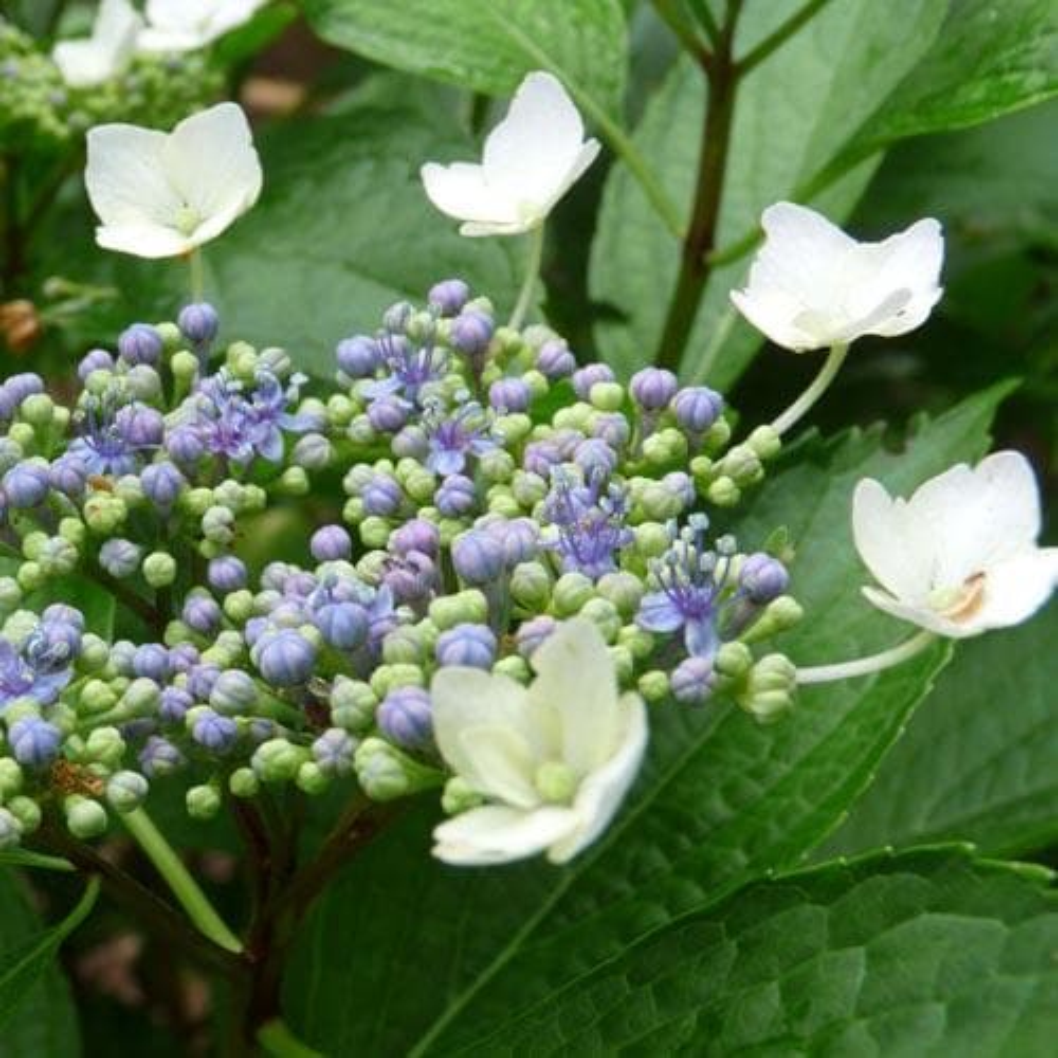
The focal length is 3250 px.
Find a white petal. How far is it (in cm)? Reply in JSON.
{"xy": [606, 783], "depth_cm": 31.9}
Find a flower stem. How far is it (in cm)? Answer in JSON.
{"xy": [180, 881], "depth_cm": 39.6}
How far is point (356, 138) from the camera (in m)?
0.50
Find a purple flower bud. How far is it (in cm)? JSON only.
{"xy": [407, 718], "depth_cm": 33.8}
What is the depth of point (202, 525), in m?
0.38
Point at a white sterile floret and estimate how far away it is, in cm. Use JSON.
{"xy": [538, 752], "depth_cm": 33.3}
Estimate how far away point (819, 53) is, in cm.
50.3
